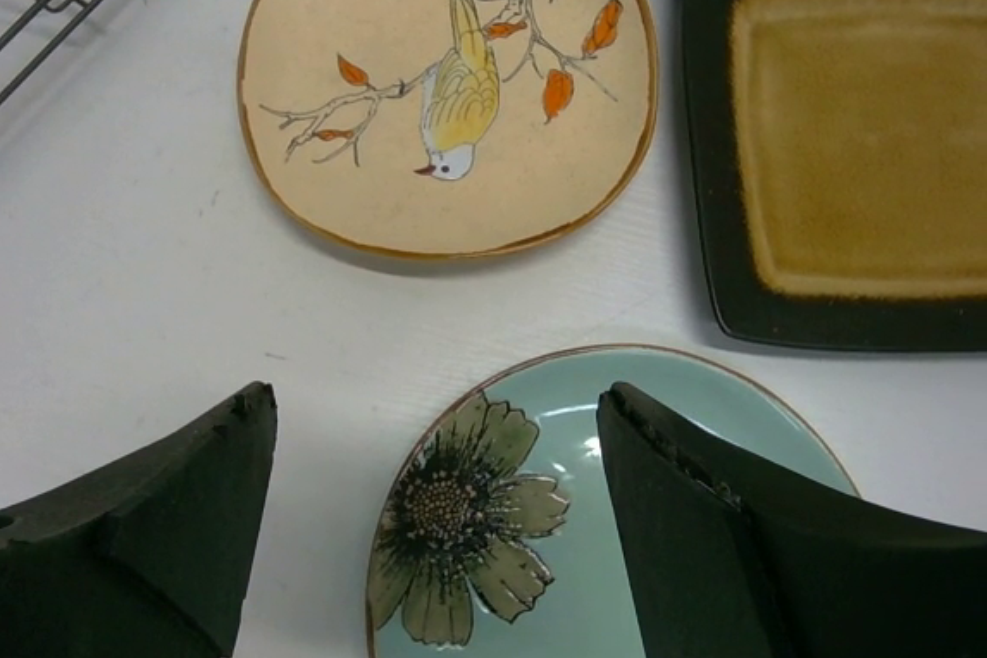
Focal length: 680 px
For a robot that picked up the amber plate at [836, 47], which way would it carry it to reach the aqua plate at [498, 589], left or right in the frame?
left

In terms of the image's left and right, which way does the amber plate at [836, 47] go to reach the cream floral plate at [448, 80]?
left

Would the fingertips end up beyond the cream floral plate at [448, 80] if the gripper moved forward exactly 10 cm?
No

